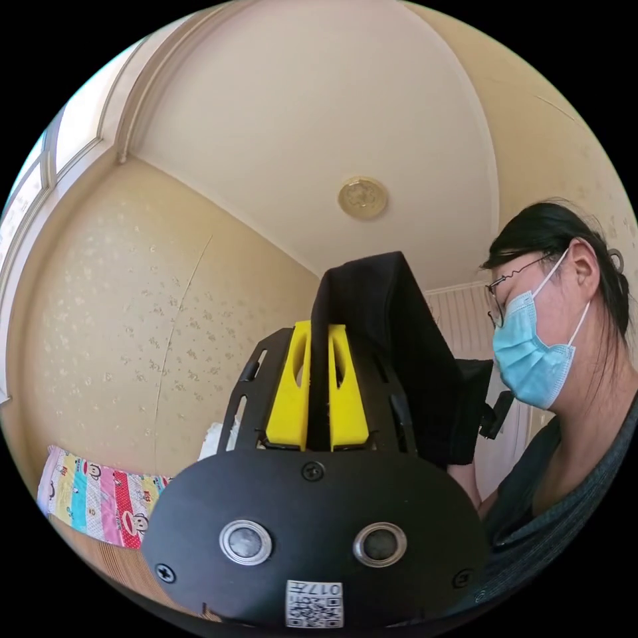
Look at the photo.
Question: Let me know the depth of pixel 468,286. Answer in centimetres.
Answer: 179 cm

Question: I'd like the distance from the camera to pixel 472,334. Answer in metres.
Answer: 1.64 m

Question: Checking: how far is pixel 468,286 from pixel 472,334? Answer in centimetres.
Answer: 60 cm

